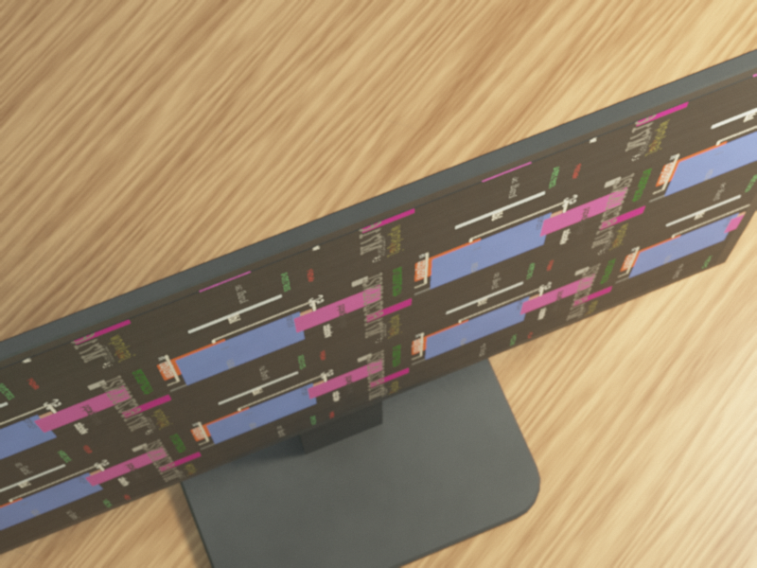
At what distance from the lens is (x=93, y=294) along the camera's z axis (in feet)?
3.574

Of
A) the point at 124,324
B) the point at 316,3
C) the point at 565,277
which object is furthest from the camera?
the point at 316,3

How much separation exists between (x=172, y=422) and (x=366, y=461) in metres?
0.251

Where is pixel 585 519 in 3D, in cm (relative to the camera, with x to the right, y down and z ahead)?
(13.5, 15.3, 103.7)

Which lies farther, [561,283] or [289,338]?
[561,283]

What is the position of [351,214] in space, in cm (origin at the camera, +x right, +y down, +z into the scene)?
(-1.1, -2.9, 65.6)

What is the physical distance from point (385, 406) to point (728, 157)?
0.351m

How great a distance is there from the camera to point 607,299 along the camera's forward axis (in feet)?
3.089

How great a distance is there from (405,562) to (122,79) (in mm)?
400

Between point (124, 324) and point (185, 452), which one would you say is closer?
point (124, 324)

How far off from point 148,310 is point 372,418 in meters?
0.391

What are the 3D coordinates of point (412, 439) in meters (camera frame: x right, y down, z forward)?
(0.022, 0.102, 1.045)

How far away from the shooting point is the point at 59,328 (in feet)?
2.104

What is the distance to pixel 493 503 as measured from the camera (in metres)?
1.031

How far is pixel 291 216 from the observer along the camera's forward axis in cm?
110.6

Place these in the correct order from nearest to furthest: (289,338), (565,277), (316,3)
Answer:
(289,338) < (565,277) < (316,3)

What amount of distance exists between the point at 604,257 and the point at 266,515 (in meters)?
0.308

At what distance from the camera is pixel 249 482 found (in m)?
1.037

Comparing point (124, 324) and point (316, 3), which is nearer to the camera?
point (124, 324)

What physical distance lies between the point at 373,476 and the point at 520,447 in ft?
0.323

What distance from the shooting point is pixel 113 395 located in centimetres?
73.4

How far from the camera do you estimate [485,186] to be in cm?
67.6

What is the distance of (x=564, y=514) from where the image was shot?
103.9 centimetres
